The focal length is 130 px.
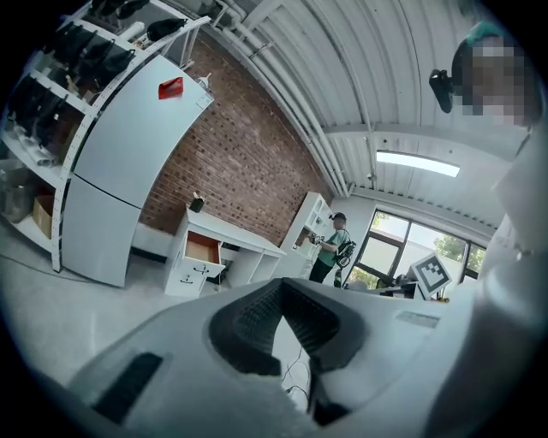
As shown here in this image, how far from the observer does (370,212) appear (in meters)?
2.846

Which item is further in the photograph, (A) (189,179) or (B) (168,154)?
(A) (189,179)

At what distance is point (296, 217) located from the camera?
2.457 metres

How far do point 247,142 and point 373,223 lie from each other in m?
3.520

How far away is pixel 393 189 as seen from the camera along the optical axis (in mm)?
2407

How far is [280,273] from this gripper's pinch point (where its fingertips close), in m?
2.318

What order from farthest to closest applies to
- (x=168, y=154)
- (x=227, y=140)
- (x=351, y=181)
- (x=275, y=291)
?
(x=351, y=181)
(x=227, y=140)
(x=168, y=154)
(x=275, y=291)

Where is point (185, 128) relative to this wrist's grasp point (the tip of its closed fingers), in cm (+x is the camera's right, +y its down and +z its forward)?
(-57.8, -58.6, 49.3)

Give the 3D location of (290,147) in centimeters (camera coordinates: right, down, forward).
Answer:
(20.0, -112.6, 199.2)

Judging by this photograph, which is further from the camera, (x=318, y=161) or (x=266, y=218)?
(x=318, y=161)

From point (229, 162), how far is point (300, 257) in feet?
5.883

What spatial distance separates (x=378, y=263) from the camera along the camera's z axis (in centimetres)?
268.7

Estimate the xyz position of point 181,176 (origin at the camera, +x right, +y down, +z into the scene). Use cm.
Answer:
(-100.6, -40.2, 112.3)

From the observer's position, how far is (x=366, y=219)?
2846 millimetres

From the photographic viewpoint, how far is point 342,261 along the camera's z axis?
5.796ft

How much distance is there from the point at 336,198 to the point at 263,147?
8.762 feet

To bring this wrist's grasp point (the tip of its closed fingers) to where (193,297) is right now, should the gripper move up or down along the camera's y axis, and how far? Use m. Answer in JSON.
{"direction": "down", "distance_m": 0.733}

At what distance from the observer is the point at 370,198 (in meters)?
2.872

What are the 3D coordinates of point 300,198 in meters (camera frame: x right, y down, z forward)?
(0.428, -0.330, 2.532)

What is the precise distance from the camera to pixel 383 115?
1.217 meters

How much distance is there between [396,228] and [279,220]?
9.929 feet

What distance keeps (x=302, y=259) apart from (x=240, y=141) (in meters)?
1.984

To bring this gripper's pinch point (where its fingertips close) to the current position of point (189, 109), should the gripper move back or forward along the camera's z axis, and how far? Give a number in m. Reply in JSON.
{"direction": "forward", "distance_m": 0.460}

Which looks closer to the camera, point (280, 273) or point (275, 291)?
point (275, 291)

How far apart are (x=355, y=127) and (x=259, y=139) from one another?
1.476 m

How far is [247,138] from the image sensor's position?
58.04 inches

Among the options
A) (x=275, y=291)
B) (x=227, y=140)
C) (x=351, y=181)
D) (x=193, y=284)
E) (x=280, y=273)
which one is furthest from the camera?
(x=351, y=181)
